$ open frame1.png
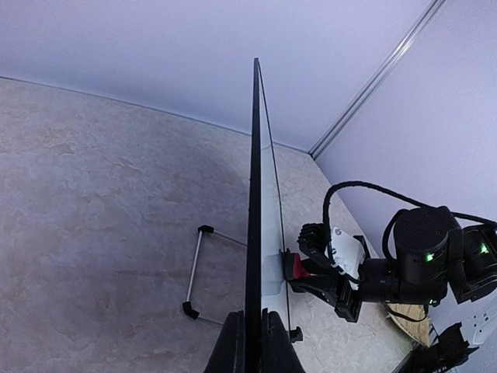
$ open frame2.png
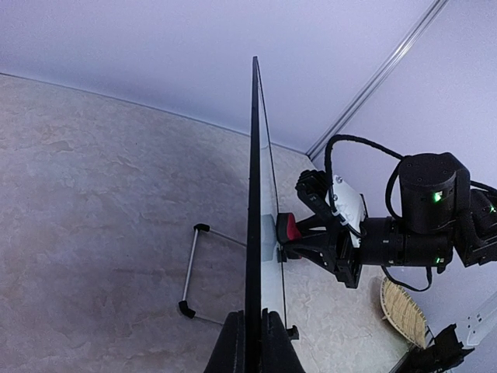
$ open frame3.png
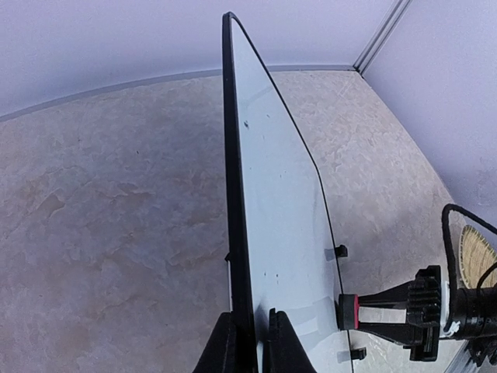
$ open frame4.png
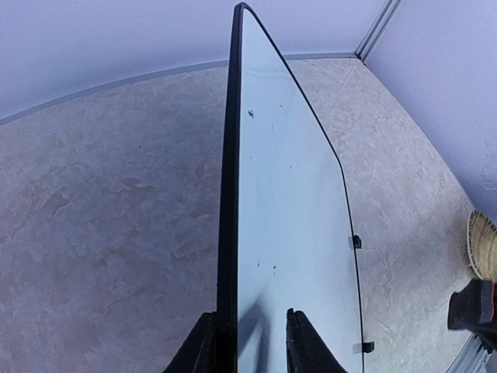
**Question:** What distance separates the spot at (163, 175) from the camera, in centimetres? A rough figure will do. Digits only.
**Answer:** 37

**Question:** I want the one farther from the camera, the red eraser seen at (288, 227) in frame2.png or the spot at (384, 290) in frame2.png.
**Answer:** spot at (384, 290) in frame2.png

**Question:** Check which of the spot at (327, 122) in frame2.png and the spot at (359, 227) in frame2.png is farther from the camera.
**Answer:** spot at (327, 122) in frame2.png

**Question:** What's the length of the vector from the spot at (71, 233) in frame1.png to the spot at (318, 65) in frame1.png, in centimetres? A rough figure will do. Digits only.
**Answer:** 74

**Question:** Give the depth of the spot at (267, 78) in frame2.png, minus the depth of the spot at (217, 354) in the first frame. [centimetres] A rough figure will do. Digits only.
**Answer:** 64

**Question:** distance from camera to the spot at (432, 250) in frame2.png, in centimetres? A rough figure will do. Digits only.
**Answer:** 24

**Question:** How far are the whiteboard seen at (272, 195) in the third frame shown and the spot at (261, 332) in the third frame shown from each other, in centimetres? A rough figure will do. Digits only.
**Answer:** 8

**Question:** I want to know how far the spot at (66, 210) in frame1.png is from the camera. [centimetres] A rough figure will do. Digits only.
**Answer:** 31

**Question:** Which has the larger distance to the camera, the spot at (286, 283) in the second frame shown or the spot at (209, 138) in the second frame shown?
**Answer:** spot at (209, 138) in the second frame shown

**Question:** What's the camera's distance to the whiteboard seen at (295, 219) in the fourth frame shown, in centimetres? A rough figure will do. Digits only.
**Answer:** 17

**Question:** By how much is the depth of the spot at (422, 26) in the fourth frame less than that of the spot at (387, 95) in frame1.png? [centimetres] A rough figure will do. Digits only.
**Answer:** 29

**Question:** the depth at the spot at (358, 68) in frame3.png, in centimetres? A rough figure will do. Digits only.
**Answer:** 76

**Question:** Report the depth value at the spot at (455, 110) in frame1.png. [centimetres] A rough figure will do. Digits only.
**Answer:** 64

